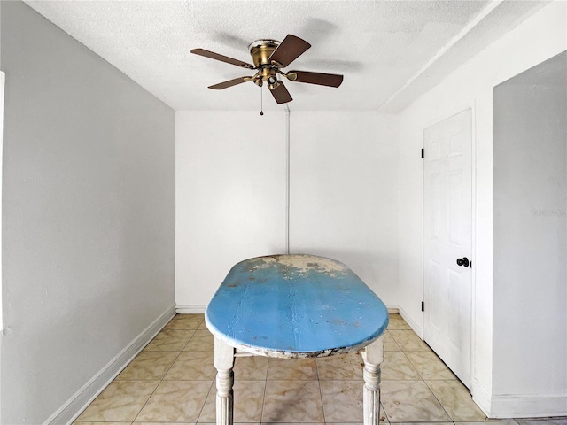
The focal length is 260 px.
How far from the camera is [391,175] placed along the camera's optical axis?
3.11 meters

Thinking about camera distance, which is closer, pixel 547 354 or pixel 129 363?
pixel 547 354

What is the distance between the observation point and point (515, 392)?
1.65 m

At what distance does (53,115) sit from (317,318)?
187cm

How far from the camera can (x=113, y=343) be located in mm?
2053

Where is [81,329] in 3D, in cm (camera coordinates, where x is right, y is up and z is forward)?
(-134, -78, 174)

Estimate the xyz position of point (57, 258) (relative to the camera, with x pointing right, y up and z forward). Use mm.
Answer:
(-1338, -275, 1553)

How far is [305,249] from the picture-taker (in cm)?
312

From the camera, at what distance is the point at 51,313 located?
1.52m

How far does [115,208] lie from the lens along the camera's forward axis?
2076 mm

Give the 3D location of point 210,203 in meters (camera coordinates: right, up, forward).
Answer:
(-0.88, 0.11, 3.15)

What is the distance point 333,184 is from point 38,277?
8.68 ft

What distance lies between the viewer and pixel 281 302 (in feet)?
4.88

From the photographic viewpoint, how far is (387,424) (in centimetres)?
160

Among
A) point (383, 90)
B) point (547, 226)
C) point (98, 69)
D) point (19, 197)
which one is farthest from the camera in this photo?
point (383, 90)

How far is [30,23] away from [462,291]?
318 cm

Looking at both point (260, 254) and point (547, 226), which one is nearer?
point (547, 226)

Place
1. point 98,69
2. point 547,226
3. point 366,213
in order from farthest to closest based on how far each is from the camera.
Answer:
point 366,213 → point 98,69 → point 547,226

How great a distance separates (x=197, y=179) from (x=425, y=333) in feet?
9.60

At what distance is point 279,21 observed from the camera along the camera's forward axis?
4.92 feet

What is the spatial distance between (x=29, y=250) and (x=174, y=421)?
4.31 feet

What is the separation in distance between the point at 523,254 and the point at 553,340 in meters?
0.57

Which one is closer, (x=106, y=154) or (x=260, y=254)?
(x=106, y=154)
